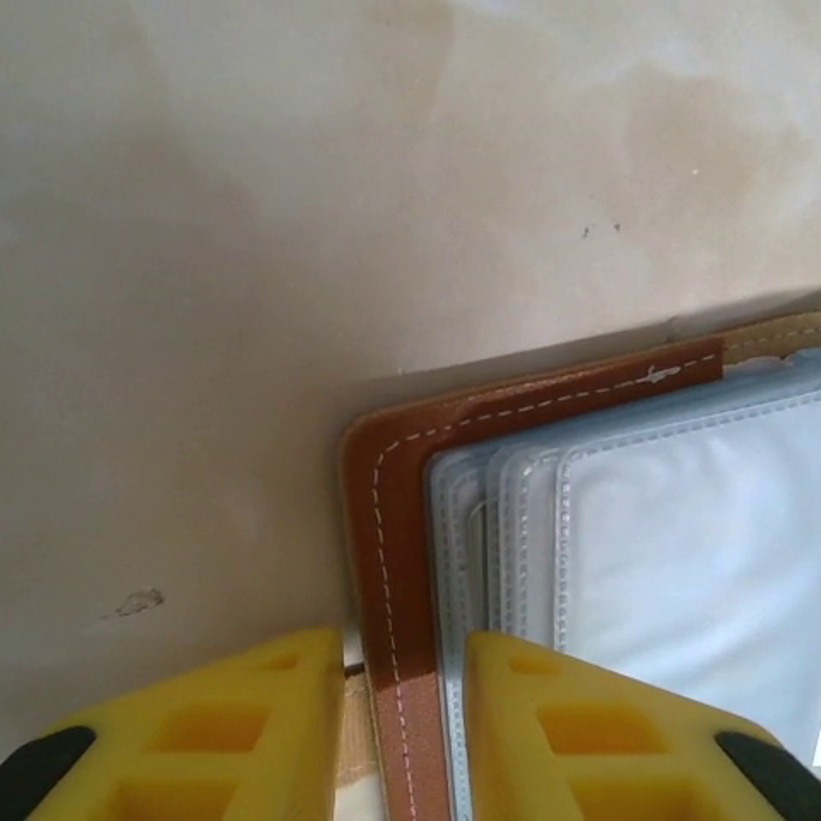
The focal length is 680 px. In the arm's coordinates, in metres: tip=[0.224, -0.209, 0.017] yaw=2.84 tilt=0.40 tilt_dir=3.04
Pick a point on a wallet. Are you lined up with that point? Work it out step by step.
Wallet: at (712, 517)
Spot straight below the gripper: (402, 658)
Offset right in the image ~ 0.042 m
Offset up in the image ~ 0.018 m
Image right, in the arm's axes = (cos(yaw), sin(yaw)) = (cos(2.84), sin(2.84)) = (-0.955, 0.297)
Image up, in the arm's axes = (-sin(yaw), cos(yaw)) = (-0.297, -0.955)
Move = offset right * image right + offset up * image up = 0.042 * (-0.955, 0.297) + 0.018 * (-0.297, -0.955) = (-0.045, -0.005) m
New position = tip + move = (0.224, -0.209) + (-0.045, -0.005) = (0.179, -0.214) m
Length of the move = sqrt((-0.045)**2 + (-0.005)**2) = 0.045 m
Lined up (within 0.02 m)? 0.045 >= 0.02, so no
